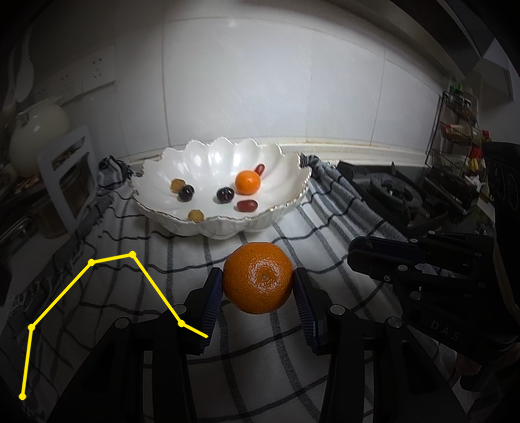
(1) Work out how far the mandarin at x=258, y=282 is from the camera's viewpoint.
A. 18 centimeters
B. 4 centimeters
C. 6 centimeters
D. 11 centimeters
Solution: D
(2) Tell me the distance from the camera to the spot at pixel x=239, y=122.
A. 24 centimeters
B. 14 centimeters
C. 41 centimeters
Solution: C
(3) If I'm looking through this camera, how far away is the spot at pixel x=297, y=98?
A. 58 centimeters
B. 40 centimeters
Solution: B
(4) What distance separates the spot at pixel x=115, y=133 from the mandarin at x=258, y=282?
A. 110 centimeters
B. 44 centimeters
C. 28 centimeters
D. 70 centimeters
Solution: B
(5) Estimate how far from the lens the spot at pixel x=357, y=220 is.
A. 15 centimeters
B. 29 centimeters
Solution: B
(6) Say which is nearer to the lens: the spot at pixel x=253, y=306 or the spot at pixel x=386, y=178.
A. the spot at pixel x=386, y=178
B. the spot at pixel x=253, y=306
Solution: B
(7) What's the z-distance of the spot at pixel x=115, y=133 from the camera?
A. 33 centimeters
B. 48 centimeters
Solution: A
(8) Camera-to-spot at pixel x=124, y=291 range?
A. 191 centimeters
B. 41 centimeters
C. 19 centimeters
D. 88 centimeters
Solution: C
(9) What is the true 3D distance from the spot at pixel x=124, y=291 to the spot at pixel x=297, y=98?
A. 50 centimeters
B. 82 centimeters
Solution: A
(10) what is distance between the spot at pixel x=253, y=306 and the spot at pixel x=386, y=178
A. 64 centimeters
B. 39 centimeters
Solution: B
